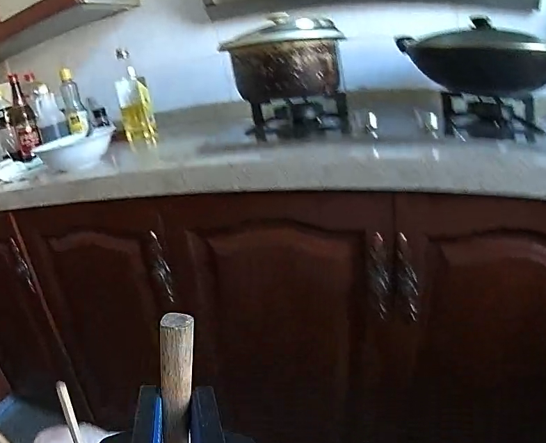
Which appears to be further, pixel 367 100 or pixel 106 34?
pixel 106 34

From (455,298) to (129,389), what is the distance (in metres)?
0.794

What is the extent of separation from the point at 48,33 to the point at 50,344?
970 millimetres

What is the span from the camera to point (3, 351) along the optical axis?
1.104 meters

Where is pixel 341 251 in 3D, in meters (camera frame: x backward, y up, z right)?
(-0.679, -0.045, 0.109)

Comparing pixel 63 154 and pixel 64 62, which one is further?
pixel 64 62

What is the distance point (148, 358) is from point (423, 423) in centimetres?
61.6

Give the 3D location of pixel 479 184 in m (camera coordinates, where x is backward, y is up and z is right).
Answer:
(-0.554, 0.061, 0.293)

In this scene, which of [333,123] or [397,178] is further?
[333,123]

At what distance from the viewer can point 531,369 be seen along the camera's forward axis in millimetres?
637

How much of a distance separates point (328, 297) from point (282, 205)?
175 millimetres

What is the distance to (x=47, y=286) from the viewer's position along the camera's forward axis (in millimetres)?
910

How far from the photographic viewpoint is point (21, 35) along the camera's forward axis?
1019 millimetres

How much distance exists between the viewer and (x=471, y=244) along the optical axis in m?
0.608

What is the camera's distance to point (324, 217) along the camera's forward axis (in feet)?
2.173

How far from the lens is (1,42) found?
0.999 metres

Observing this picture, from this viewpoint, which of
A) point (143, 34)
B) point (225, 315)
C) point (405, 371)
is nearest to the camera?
point (405, 371)

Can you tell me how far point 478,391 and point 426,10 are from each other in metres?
0.879

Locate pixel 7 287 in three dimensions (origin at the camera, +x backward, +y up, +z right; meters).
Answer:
(-0.955, -0.159, -0.687)

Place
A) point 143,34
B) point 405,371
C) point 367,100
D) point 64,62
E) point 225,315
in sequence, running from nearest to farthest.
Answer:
point 405,371 < point 225,315 < point 367,100 < point 143,34 < point 64,62

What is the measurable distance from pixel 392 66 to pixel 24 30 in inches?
39.10

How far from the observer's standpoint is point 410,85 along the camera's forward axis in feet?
3.478

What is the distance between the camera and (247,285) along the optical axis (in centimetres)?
75.2
